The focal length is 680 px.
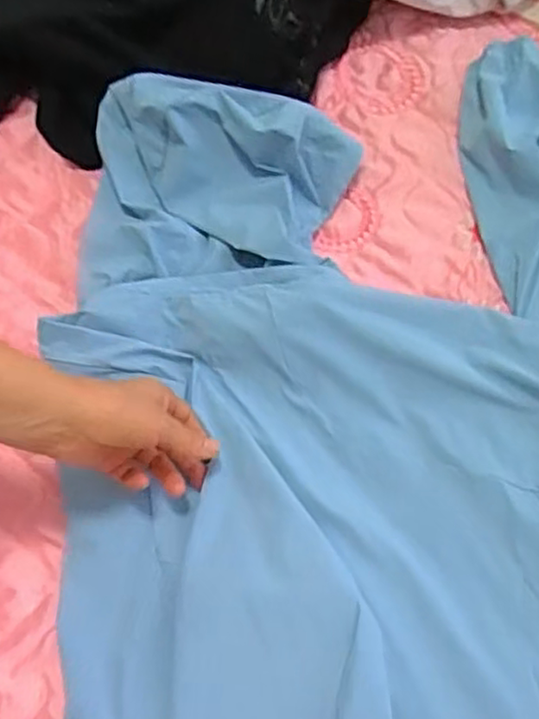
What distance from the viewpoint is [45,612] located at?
0.519m

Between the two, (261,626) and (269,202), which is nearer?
(261,626)

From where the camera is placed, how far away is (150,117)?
645 millimetres

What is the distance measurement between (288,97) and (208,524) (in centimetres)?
38.2

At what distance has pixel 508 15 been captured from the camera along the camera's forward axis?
28.75 inches

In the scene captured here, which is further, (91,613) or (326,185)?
(326,185)

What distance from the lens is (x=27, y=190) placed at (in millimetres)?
714

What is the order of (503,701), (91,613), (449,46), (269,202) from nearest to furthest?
(503,701) → (91,613) → (269,202) → (449,46)

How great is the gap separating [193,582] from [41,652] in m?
0.121

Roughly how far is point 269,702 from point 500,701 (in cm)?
16.2

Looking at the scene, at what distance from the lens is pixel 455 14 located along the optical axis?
734 mm

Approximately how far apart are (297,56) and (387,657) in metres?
0.543

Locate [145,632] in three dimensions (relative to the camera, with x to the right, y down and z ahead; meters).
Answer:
(-0.089, 0.200, 0.488)

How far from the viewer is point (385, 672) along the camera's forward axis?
451 millimetres

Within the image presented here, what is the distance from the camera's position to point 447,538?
48.5 centimetres

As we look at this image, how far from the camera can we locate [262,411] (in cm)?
55.2

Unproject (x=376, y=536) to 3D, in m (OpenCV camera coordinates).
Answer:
(0.081, 0.135, 0.496)

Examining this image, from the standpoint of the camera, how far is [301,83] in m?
0.693

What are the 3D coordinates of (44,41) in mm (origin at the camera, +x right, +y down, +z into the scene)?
(-200, -286, 712)

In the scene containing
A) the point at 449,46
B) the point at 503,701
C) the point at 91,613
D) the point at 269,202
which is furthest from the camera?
the point at 449,46

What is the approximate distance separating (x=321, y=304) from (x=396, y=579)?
0.733ft

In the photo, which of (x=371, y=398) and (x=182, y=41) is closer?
(x=371, y=398)

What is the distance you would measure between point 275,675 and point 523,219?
0.432 meters
